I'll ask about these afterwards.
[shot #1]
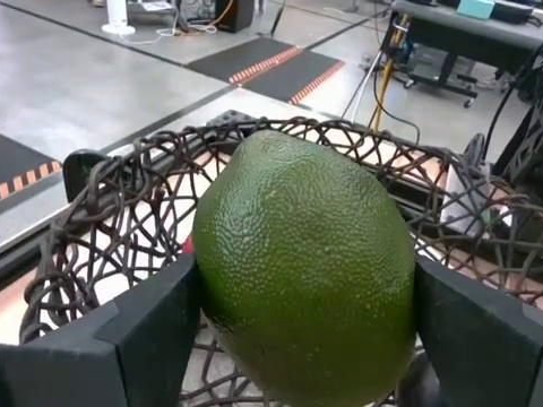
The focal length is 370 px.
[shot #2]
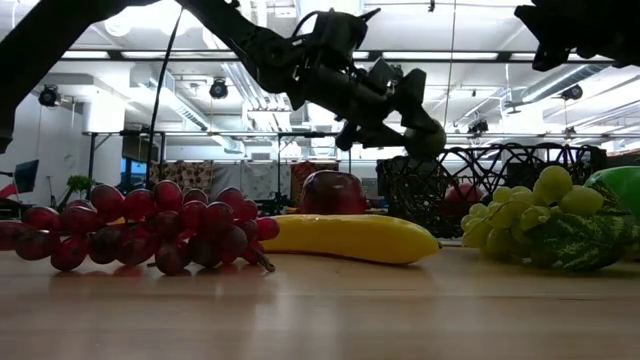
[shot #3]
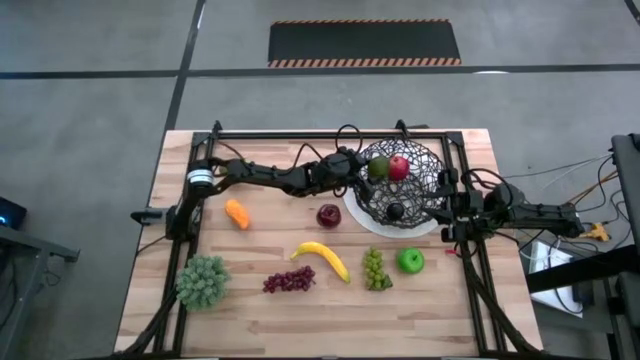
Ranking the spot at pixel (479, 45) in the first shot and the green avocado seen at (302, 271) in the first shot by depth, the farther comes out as the spot at pixel (479, 45) in the first shot.
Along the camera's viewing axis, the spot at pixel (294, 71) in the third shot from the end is 3.15m out.
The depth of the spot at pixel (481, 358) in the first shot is 0.07m.
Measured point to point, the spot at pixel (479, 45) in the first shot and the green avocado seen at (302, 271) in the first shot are 0.80m apart.
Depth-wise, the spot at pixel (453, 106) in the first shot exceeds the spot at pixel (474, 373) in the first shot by 3.02m.
